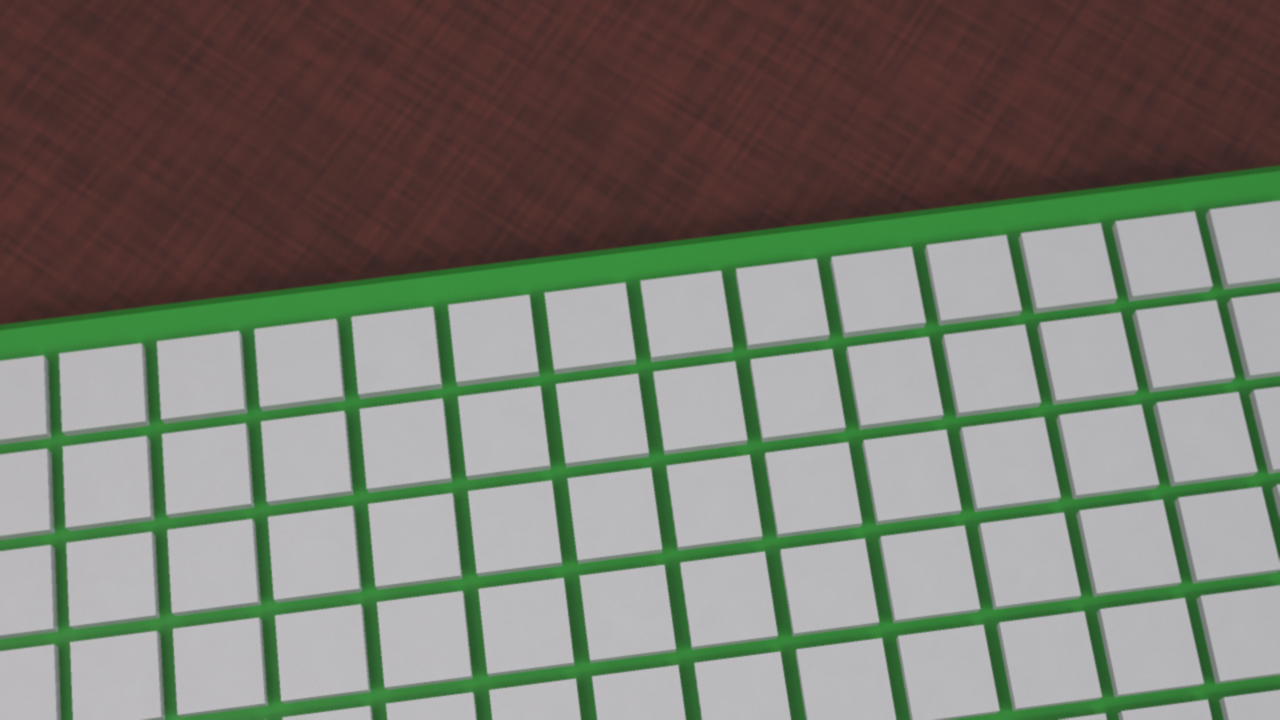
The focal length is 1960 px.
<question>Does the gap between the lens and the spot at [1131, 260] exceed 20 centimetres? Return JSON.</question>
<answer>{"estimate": true}</answer>
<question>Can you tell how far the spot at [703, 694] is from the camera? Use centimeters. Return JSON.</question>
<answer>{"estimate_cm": 35.8}</answer>
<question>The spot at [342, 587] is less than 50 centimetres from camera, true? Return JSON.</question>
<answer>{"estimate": true}</answer>
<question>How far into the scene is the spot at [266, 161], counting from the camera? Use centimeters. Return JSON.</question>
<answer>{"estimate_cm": 41.4}</answer>
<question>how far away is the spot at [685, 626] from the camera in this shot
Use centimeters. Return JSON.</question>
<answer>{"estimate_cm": 36.5}</answer>
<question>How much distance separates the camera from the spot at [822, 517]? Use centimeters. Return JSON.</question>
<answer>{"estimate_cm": 36.9}</answer>
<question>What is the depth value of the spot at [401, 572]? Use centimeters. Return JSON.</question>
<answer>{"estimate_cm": 36.6}</answer>
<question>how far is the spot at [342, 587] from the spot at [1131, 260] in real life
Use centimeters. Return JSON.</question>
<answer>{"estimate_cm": 16.6}</answer>
